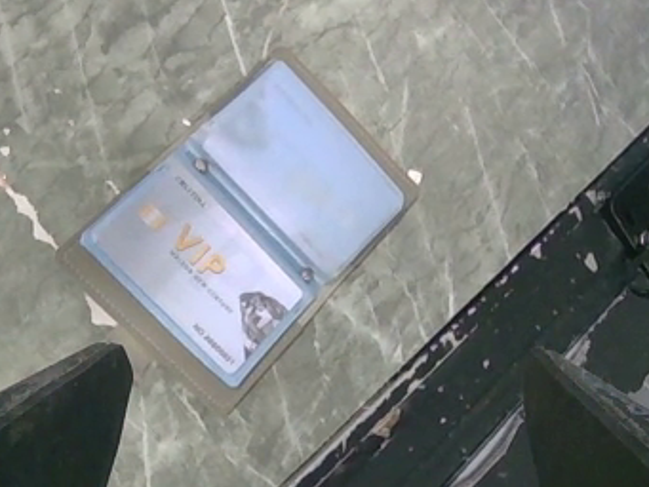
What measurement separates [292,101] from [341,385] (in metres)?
0.14

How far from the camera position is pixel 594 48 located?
1.578ft

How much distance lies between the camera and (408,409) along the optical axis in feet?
1.25

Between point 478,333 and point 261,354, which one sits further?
point 478,333

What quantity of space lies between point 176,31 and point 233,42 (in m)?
0.03

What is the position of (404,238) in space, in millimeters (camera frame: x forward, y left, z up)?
(398, -43, 2)

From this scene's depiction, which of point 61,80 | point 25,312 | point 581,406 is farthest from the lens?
point 61,80

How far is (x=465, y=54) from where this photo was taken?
1.431 ft

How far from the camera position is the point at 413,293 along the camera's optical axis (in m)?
0.40

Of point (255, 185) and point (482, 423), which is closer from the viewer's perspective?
point (255, 185)

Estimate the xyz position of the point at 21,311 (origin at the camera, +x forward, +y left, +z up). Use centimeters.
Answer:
(31.7, 12.7, -2.9)

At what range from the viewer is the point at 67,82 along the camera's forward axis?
341mm

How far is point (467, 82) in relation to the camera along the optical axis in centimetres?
43.3

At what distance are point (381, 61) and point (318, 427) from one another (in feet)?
0.65

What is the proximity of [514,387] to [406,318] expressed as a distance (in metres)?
0.08

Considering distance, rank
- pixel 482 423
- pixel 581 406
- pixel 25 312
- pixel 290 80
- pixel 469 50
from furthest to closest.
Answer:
pixel 469 50
pixel 482 423
pixel 290 80
pixel 25 312
pixel 581 406

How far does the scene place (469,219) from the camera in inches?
16.42

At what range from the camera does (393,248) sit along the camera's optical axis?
1.296 ft

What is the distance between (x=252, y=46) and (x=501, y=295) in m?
0.19

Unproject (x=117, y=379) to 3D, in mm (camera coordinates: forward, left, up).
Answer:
(149, 41, -27)

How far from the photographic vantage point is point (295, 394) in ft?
1.18

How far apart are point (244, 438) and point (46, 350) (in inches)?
3.79

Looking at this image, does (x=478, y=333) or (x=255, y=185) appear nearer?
(x=255, y=185)
